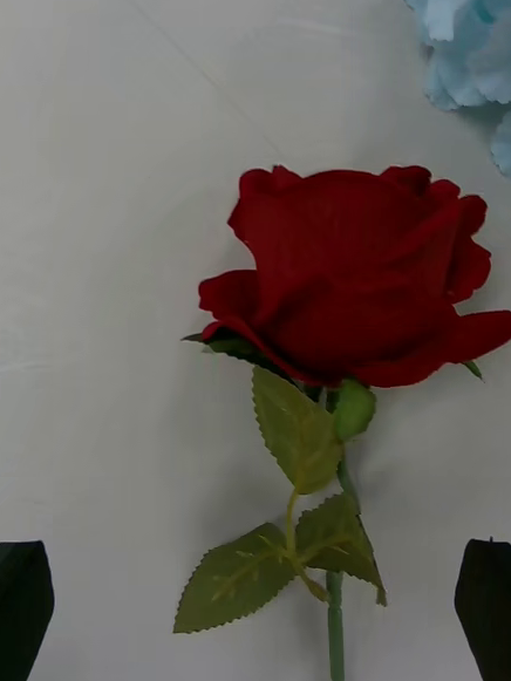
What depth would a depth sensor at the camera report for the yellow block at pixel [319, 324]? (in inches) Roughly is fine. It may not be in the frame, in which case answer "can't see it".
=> can't see it
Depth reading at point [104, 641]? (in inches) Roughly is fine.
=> 7
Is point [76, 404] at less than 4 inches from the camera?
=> no
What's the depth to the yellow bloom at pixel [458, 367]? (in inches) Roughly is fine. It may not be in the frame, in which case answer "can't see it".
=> can't see it
